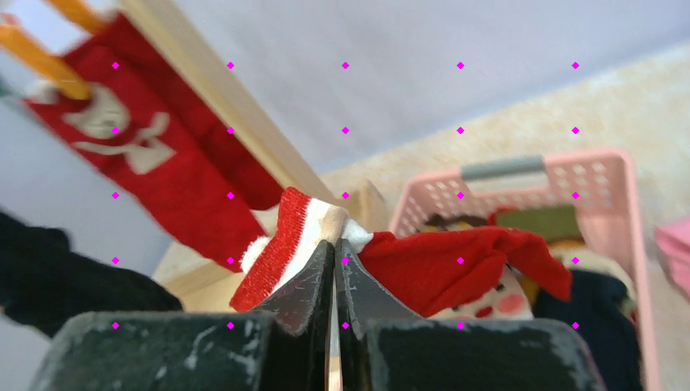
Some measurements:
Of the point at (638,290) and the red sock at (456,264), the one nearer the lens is the red sock at (456,264).
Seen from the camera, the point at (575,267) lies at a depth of 279 mm.
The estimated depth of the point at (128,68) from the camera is 283 mm.
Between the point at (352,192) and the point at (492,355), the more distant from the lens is the point at (352,192).
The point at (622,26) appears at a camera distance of 435 mm.
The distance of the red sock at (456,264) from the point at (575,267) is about 158 mm.
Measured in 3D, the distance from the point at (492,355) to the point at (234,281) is 643 mm.
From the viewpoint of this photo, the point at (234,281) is 624 mm away.
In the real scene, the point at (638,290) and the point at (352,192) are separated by 352 mm, point to point.
